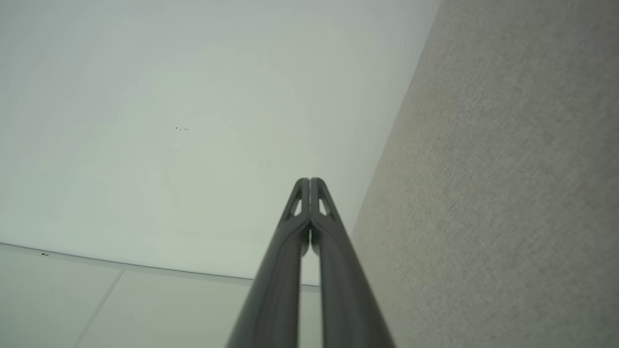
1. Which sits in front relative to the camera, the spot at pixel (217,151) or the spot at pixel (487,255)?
spot at pixel (487,255)
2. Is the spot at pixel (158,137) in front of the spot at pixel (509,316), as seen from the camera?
no
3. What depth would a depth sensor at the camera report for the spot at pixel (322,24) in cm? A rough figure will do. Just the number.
49
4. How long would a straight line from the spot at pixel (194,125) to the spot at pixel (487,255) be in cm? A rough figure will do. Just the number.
69
